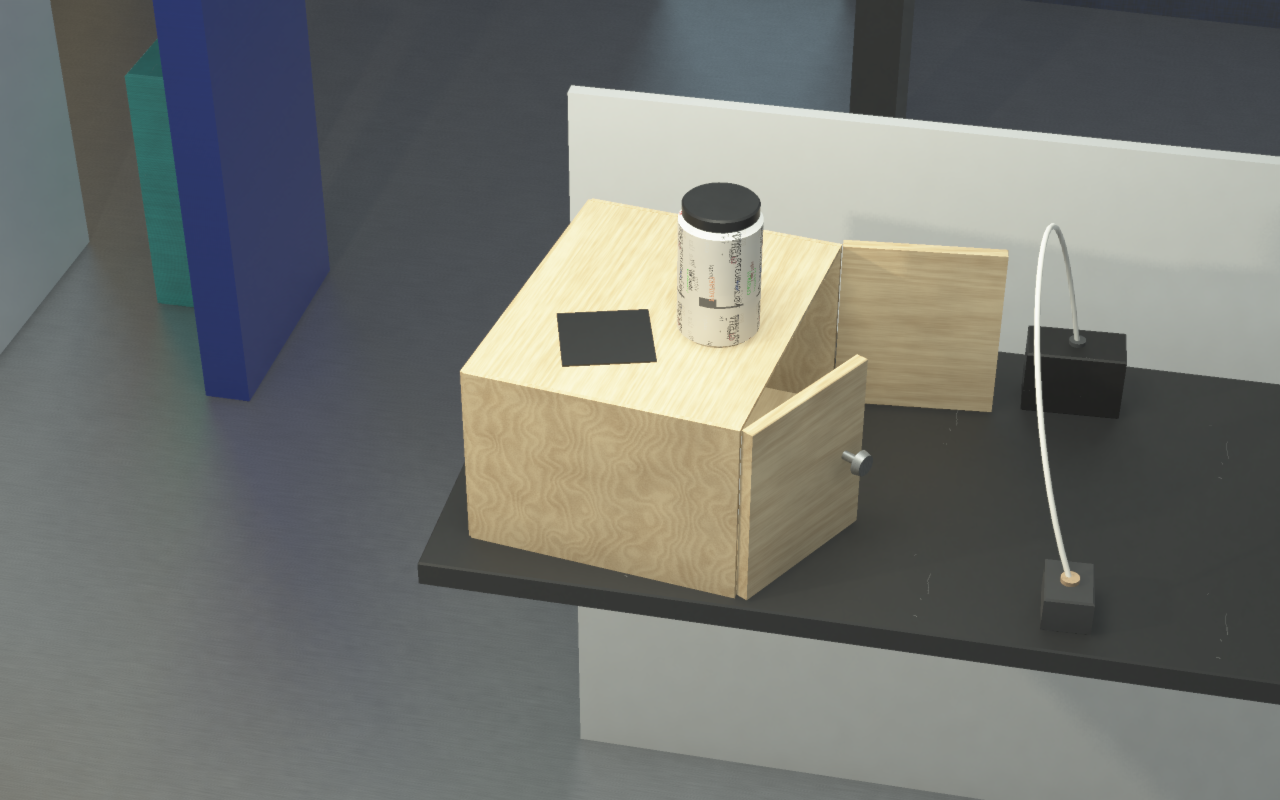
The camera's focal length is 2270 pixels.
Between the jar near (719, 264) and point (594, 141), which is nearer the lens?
The jar near (719, 264).
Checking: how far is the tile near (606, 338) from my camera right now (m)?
Approximately 2.33 m.
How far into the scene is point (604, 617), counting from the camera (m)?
Approximately 3.34 m.
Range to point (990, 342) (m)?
Approximately 2.53 m.
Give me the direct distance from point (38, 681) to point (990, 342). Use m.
Approximately 1.79 m.
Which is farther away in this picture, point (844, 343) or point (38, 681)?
Point (38, 681).
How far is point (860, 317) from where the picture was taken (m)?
Approximately 2.53 m.
